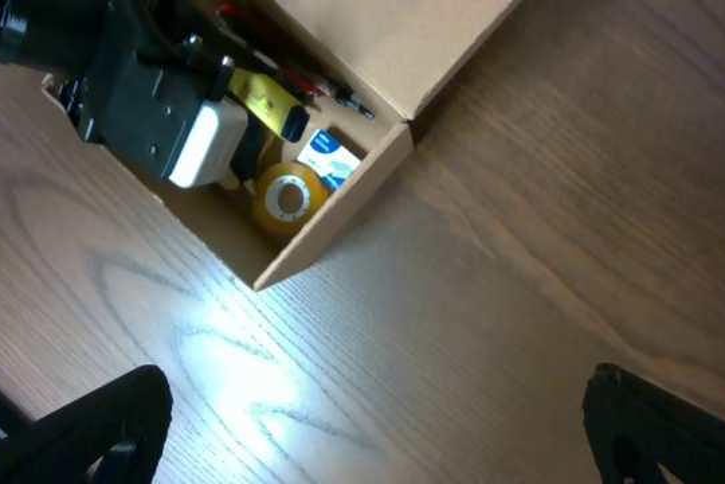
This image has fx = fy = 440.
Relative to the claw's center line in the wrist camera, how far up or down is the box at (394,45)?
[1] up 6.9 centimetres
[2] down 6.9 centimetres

1

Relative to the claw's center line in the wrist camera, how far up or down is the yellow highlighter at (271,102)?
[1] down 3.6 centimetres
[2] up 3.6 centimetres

2

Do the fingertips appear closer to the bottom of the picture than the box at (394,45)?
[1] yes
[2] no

1

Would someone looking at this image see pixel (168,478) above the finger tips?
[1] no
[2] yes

1

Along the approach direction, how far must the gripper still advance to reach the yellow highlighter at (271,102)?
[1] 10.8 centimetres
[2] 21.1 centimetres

2

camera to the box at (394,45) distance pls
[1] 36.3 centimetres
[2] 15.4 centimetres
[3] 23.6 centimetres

3

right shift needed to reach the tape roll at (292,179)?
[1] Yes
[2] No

2

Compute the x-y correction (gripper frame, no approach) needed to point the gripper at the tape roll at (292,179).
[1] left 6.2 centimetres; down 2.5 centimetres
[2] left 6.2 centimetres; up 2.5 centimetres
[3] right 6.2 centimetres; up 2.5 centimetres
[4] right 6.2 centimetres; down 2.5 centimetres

1

